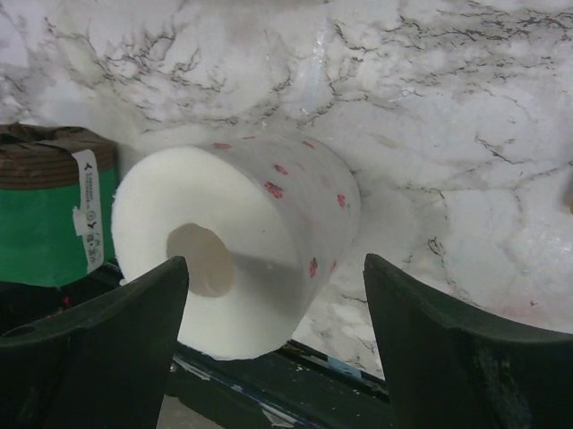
measured fingertip distance to the white roll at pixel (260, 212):
0.9 inches.
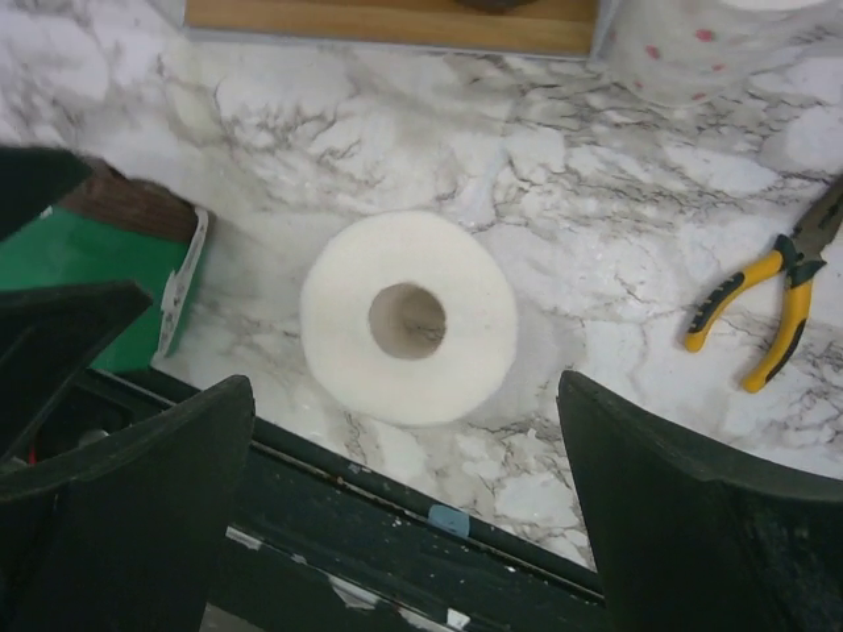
measured fingertip distance to the white roll at pixel (435, 277):
4.5 inches.
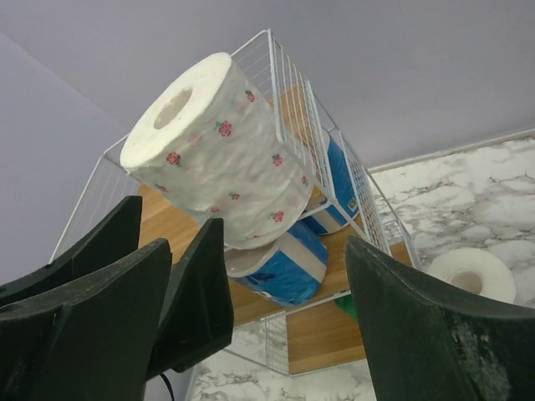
measured fingertip distance to the white roll at pixel (203, 145):
3.3 inches.
